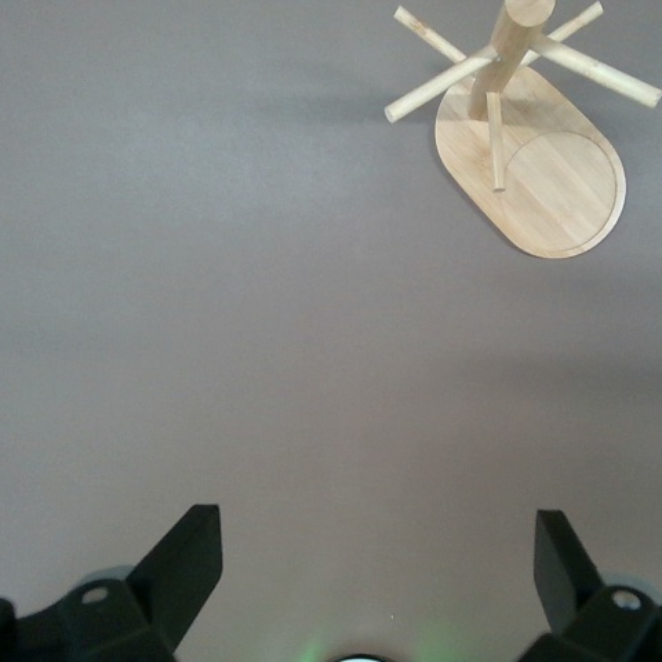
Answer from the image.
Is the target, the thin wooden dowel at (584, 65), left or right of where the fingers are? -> right
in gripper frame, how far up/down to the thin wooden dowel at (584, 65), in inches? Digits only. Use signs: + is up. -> 7.8
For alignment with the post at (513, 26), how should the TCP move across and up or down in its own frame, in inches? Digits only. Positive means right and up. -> 2.4, 8.2
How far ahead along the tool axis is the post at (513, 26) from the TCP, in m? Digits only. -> 0.123
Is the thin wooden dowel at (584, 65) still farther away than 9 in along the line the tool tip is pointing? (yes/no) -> no
